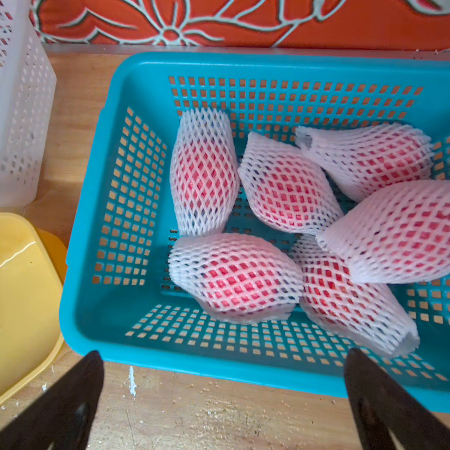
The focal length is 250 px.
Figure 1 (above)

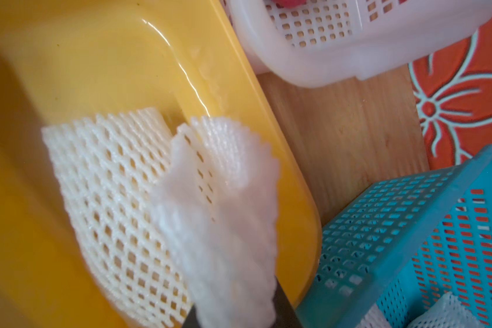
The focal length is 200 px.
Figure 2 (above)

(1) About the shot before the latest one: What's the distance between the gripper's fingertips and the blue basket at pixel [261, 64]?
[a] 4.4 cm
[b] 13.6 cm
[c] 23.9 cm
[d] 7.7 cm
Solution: [c] 23.9 cm
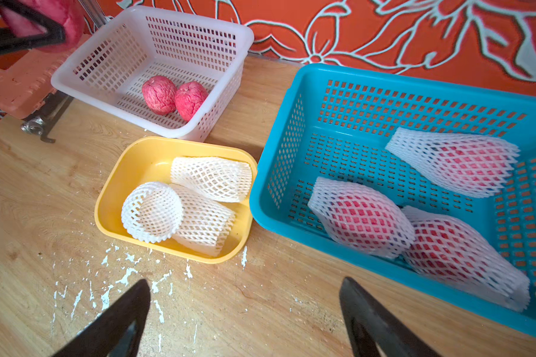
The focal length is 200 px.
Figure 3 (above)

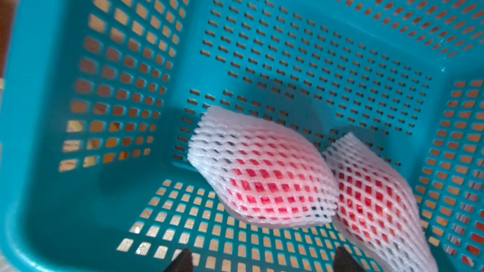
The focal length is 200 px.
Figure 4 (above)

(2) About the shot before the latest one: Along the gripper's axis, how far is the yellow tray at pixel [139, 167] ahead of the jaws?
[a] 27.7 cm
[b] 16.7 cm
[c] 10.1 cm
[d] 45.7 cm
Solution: [a] 27.7 cm
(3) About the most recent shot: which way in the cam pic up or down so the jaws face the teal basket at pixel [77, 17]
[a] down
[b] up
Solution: [b] up
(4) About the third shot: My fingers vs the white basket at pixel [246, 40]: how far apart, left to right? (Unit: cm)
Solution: 0.2 cm to the left
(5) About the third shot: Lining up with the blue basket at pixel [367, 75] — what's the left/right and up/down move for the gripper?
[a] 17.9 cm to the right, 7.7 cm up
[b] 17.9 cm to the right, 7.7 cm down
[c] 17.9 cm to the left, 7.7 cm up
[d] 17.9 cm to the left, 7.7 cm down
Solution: [a] 17.9 cm to the right, 7.7 cm up
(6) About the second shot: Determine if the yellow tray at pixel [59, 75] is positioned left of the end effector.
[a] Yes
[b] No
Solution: [a] Yes
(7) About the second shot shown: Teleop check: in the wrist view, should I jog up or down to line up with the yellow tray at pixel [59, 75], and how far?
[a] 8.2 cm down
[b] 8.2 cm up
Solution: [b] 8.2 cm up
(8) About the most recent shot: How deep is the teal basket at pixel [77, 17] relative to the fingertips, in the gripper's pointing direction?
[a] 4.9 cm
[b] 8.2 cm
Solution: [a] 4.9 cm
